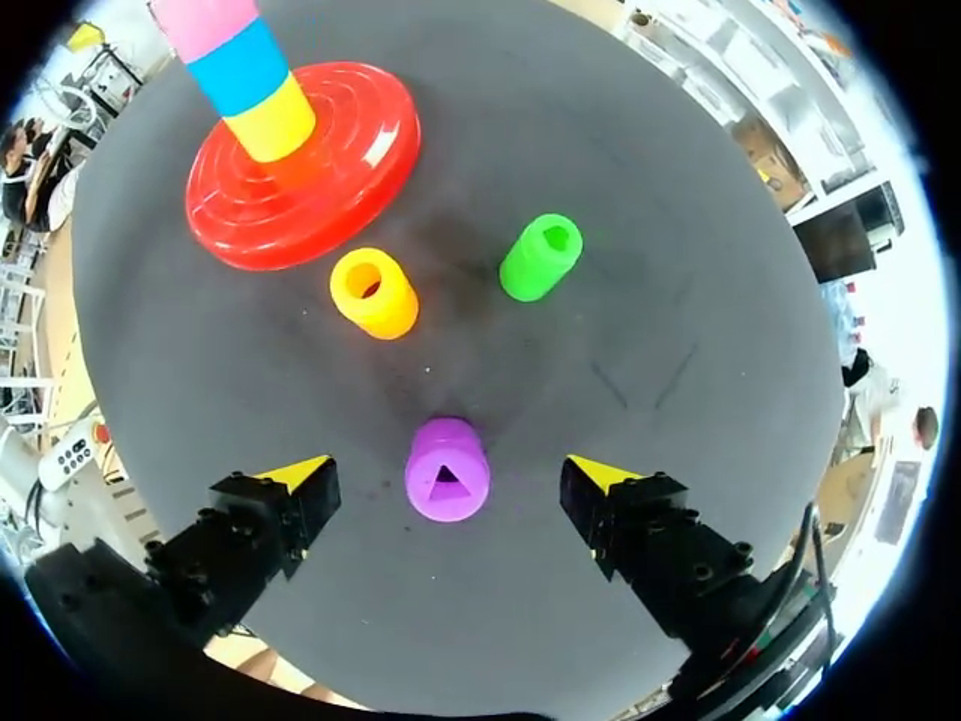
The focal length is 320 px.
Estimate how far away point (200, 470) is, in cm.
15.0
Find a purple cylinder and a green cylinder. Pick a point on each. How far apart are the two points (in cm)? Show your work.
Purple cylinder: pixel (446, 470), depth ≈ 10.8 cm
Green cylinder: pixel (541, 256), depth ≈ 11.5 cm
Gap in the image plane ≈ 8.7 cm
Depth gap = 11.5 − 10.8 = 0.7 cm
Distance = √(gap in the image plane² + depth gap²) = √(8.7² + 0.7²) = 8.7 cm
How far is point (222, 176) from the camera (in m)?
0.138
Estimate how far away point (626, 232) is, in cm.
17.4
